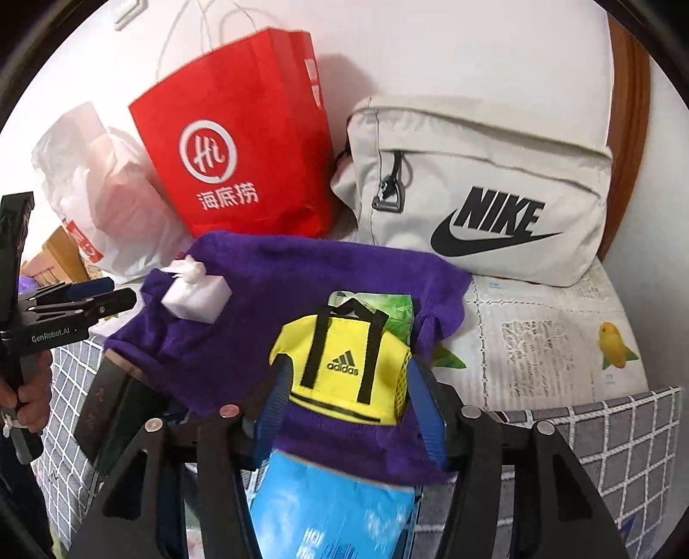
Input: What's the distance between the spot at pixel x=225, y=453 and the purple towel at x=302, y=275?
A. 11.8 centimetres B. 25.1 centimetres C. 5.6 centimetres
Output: B. 25.1 centimetres
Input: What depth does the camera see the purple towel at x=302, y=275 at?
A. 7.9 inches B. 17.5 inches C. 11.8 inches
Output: C. 11.8 inches
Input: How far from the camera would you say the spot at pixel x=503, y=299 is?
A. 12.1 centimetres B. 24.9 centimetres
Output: B. 24.9 centimetres
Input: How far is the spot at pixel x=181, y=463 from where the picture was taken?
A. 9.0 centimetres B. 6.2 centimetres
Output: B. 6.2 centimetres
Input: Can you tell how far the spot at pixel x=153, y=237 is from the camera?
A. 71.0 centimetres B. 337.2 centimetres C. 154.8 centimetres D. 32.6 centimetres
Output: D. 32.6 centimetres
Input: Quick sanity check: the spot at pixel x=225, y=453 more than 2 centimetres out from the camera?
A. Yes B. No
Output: A. Yes
